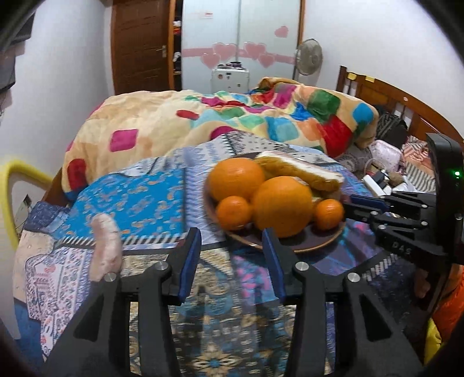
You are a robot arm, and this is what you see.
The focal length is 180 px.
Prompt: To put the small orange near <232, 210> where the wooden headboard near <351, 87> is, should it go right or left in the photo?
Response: right

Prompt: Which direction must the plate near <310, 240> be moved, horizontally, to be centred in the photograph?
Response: left

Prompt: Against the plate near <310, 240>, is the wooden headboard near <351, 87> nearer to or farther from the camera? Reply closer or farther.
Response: farther

